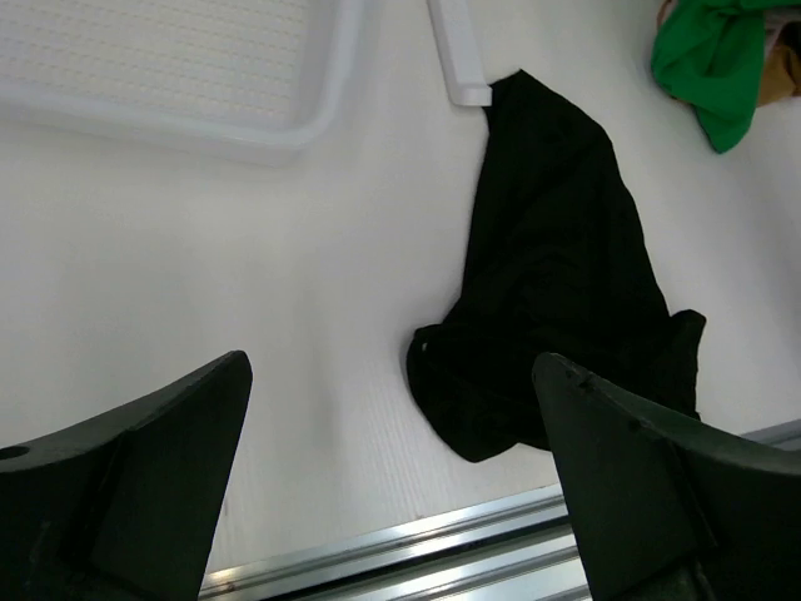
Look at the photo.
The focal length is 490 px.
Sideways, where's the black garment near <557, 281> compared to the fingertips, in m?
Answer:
Approximately 0.126 metres right.
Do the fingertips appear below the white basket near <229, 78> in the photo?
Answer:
Yes.
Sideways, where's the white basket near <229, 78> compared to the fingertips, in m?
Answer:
Approximately 0.147 metres left.
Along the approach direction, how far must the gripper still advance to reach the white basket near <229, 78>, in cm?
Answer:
Approximately 32.9 centimetres.
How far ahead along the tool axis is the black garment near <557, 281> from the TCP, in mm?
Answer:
190 millimetres from the fingertips.
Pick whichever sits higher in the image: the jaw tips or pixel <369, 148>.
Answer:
Pixel <369, 148> is higher in the image.
